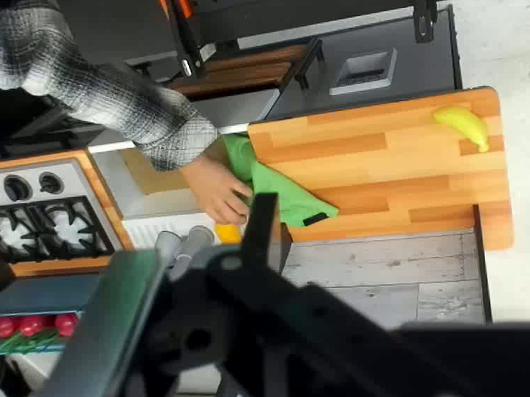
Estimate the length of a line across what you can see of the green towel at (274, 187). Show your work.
Actual size ≈ 19.8 cm
Edge pixels: (226, 149), (317, 221)
Apparent size = √((317 - 226)² + (221 - 149)²) = 116 px
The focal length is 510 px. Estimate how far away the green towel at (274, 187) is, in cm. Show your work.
Distance = focal length · actual size / apparent size = 510 · 19.8 / 116 = 87.1 cm
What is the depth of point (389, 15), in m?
1.227
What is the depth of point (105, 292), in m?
0.102
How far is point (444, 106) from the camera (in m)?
0.752
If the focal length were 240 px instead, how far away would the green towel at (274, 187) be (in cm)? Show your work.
Distance = focal length · actual size / apparent size = 240 · 19.8 / 116 = 41.0 cm
